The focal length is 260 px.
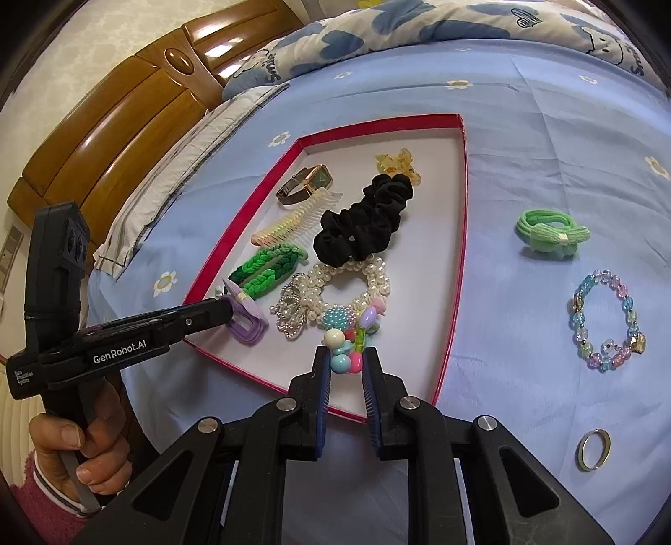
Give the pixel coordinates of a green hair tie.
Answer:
(550, 234)

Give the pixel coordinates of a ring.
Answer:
(593,449)

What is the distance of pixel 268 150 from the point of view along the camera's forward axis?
0.383m

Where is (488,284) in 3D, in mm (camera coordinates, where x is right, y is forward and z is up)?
(90, 140, 2)

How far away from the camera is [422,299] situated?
0.151 metres

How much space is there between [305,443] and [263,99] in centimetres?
85.1

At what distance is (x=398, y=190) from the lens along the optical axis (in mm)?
169

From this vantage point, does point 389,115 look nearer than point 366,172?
No

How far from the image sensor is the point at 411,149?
0.237m

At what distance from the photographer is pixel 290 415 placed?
7.2 centimetres

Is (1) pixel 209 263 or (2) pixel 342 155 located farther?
(2) pixel 342 155

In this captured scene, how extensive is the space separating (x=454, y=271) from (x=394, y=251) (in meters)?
0.046

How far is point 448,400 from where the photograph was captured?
11.6 cm

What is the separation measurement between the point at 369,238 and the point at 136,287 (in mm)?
405

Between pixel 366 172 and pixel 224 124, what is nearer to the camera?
pixel 366 172

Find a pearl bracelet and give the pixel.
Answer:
(357,285)

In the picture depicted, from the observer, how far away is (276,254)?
0.210 meters

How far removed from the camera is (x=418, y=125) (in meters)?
0.237

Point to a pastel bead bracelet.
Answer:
(607, 318)

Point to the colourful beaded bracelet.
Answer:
(347,335)

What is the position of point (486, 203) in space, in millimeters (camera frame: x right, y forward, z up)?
(113, 170, 65)

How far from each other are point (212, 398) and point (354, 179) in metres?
0.237
